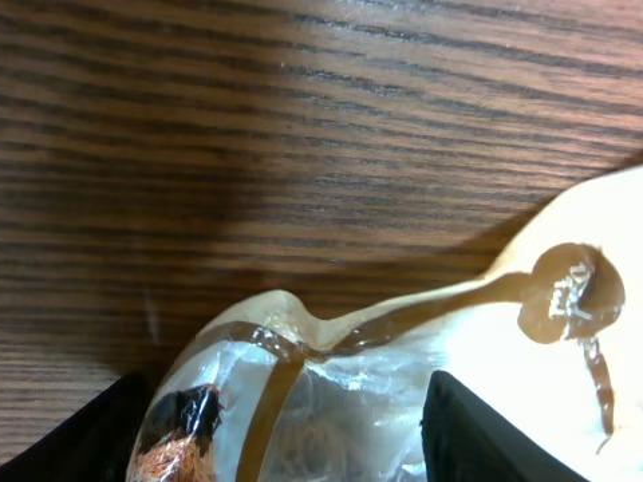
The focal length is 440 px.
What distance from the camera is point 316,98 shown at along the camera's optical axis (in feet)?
0.243

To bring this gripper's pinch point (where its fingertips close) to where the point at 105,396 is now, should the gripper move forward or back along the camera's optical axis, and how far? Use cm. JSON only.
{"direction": "back", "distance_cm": 1.9}

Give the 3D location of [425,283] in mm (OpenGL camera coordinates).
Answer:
(22, -9, -95)

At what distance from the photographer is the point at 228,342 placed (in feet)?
0.266

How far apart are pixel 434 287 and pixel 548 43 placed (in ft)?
0.163

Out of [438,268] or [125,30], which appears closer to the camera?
[125,30]

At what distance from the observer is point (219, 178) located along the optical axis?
77 mm

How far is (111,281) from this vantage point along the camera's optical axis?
0.269 ft

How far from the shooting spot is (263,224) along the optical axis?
3.25 inches

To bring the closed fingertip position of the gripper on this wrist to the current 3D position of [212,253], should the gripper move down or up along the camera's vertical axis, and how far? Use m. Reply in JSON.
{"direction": "up", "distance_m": 0.032}

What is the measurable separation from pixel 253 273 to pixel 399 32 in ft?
0.166

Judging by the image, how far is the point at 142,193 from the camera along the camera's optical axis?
0.076 m

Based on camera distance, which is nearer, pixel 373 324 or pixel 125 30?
pixel 125 30

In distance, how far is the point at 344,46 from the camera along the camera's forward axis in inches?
2.80

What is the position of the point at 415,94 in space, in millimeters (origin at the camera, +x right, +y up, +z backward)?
(16, 25, -77)

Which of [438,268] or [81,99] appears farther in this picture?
[438,268]

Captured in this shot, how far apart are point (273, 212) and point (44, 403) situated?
68 mm

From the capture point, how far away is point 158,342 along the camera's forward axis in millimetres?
90

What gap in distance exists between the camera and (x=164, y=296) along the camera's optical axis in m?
0.085

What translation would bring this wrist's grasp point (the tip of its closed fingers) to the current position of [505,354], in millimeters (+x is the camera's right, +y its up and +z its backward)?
(49, 9, -4)

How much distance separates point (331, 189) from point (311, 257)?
0.58 inches

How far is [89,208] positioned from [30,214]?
11mm

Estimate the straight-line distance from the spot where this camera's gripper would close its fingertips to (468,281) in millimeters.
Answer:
47

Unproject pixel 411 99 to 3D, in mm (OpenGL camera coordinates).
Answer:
(16, 25, -77)

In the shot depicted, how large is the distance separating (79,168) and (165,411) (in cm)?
4.6
